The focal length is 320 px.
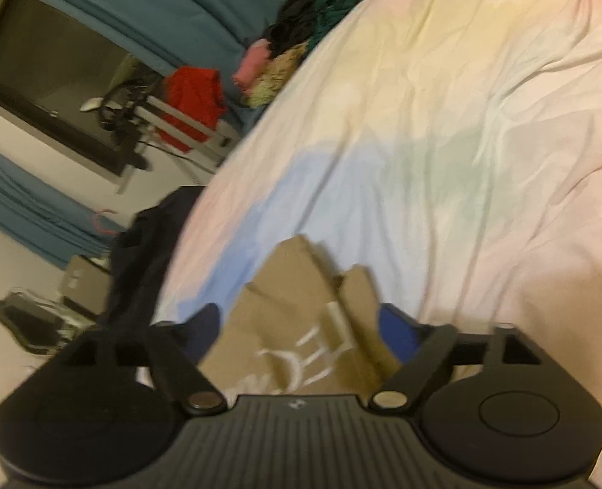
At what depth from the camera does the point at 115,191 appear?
6.253ft

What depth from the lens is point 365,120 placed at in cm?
32.5

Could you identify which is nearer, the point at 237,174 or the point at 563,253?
the point at 563,253

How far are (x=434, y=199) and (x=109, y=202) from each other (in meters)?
2.270

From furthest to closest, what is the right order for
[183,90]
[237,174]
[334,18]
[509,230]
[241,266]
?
[183,90], [334,18], [237,174], [241,266], [509,230]

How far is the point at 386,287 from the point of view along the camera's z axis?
0.231 metres

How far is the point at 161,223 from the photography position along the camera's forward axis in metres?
0.697

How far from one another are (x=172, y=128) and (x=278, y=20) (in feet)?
2.279

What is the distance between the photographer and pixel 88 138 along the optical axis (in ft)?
5.662

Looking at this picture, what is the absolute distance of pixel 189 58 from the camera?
1.328m

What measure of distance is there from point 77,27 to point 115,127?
46.49 inches

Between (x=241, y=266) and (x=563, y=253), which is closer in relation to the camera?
(x=563, y=253)

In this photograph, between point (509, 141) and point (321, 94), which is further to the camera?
point (321, 94)

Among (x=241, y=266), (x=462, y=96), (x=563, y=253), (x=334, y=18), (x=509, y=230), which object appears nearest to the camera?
(x=563, y=253)

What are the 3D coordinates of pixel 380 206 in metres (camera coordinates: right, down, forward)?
(0.069, -0.033, 0.267)

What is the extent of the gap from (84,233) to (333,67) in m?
2.266

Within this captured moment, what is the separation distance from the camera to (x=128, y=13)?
1095 millimetres

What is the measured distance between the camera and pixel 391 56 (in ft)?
1.070

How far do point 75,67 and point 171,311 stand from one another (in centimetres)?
195.1

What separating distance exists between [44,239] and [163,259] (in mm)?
2059

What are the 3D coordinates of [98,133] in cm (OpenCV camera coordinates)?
(-137.8, -74.4, 173.2)

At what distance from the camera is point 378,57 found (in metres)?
0.346

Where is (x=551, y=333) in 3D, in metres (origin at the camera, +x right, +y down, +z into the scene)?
(0.132, 0.048, 0.122)
